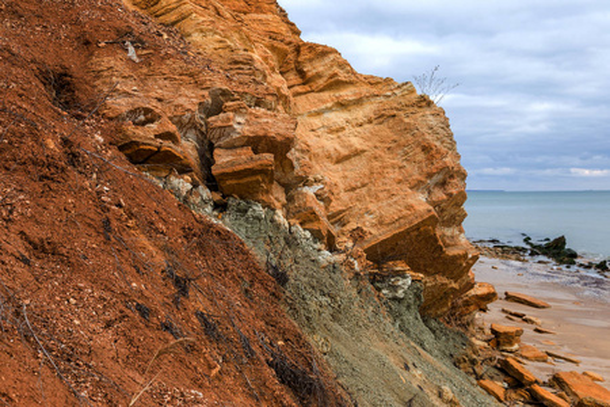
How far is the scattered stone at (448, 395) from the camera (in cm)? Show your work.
Opposite edges: (440, 385), (453, 403)
Real size ≈ 28.4 cm
Size in the image = √((453 − 440)² + (403 − 385)²) = 22 px
Focal length ≈ 460 px
Depth = focal length × real size ÷ size in the image = 460 × 28.4 ÷ 22 = 593.8 cm
